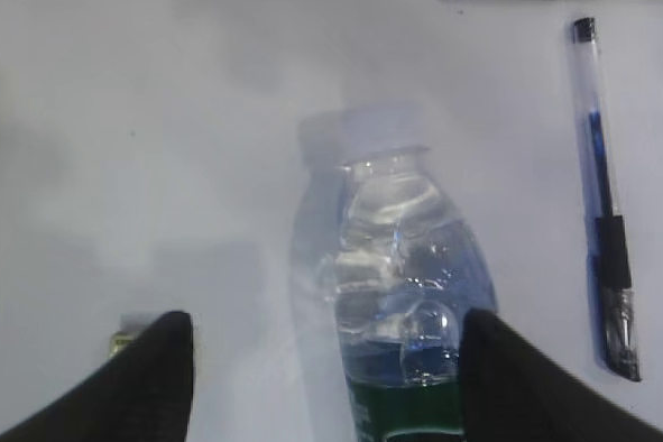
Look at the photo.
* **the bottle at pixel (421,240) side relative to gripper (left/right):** right
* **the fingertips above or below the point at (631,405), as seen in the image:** above
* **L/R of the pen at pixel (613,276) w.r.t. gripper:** right
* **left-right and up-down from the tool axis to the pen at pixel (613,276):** 4.5 inches to the right, then 1.3 inches down
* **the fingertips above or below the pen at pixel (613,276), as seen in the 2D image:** below
